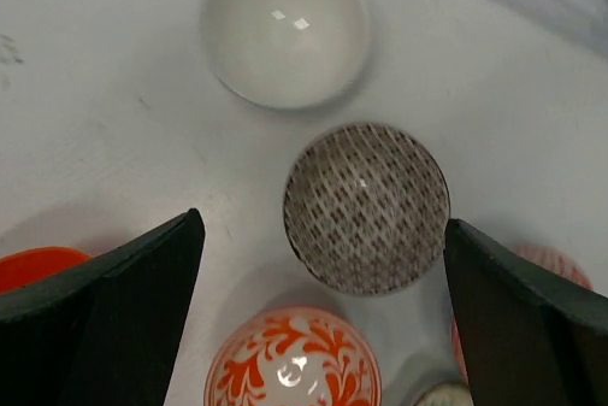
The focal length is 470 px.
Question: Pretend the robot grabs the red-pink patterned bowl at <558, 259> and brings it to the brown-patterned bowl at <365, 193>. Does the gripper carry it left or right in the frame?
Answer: left

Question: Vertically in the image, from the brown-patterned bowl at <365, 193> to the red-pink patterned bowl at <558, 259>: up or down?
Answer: down

